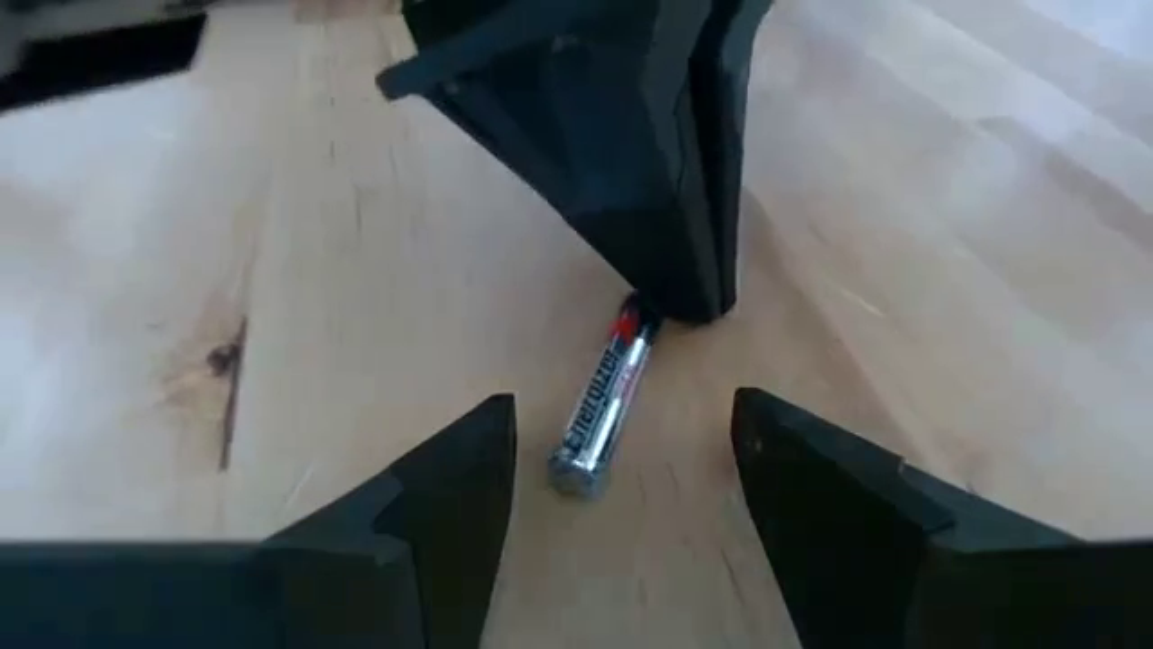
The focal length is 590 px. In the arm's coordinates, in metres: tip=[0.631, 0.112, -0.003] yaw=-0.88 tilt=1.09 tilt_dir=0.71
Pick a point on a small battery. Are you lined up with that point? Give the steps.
Small battery: at (600, 413)
Spot straight below the gripper: (628, 448)
Offset right in the picture ~ -0.005 m
Offset up in the picture ~ 0.007 m
Picture right, in the arm's axes = (cos(yaw), sin(yaw)) = (cos(-0.88), sin(-0.88)) = (0.637, -0.771)
Picture up, in the arm's axes = (-sin(yaw), cos(yaw)) = (0.771, 0.637)
Move = offset right * picture right + offset up * picture up = -0.005 * (0.637, -0.771) + 0.007 * (0.771, 0.637) = (0.002, 0.008) m
Goal = tip + move = (0.631, 0.112) + (0.002, 0.008) = (0.633, 0.120) m
Length of the move = sqrt(0.002**2 + 0.008**2) = 0.008 m
Lined up (within 0.02 m)? 0.008 < 0.02, so yes
